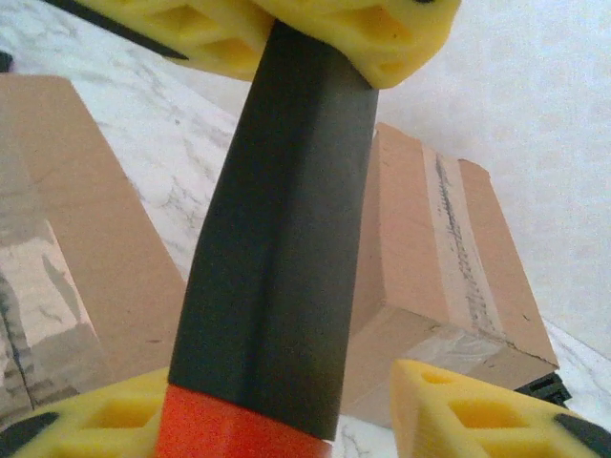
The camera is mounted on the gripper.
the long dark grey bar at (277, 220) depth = 0.052 m
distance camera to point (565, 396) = 0.442 m
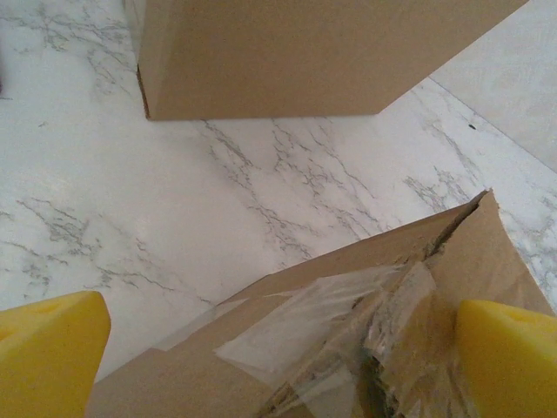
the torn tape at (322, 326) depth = 0.084 m
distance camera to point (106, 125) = 0.226 m
